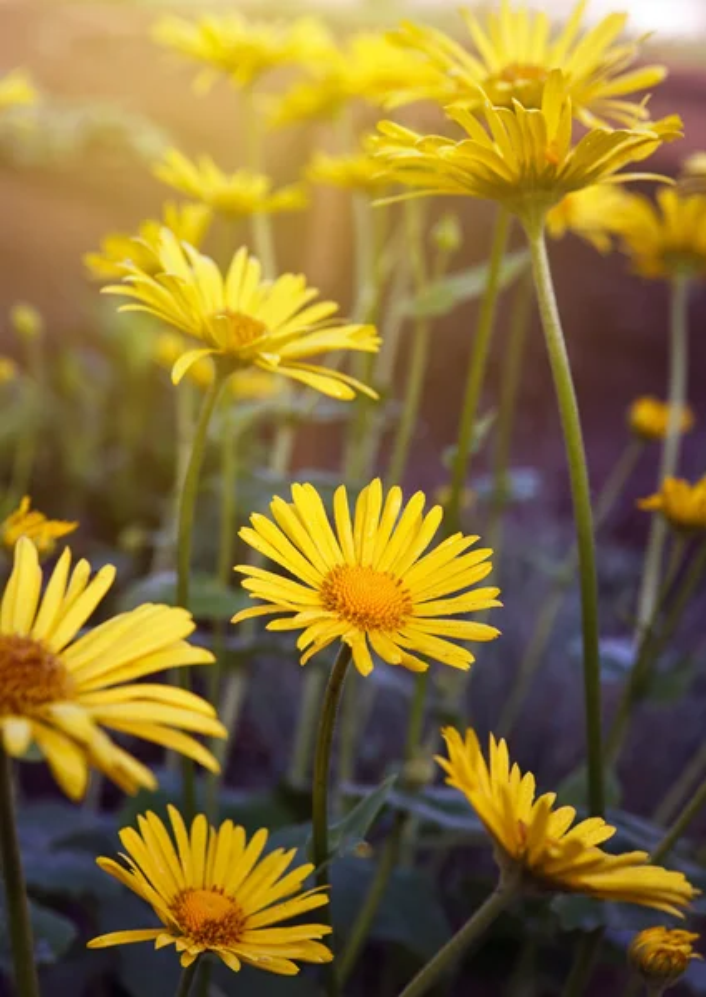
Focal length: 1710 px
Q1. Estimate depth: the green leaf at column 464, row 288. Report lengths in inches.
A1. 19.4 inches.

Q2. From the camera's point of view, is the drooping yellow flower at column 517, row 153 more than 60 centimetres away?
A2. No.

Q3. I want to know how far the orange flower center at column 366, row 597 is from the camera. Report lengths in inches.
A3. 13.0 inches.

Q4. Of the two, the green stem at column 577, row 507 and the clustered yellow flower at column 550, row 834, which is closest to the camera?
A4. The clustered yellow flower.

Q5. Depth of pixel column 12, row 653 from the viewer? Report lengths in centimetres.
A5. 28.8 centimetres.

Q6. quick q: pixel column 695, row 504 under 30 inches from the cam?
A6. Yes.

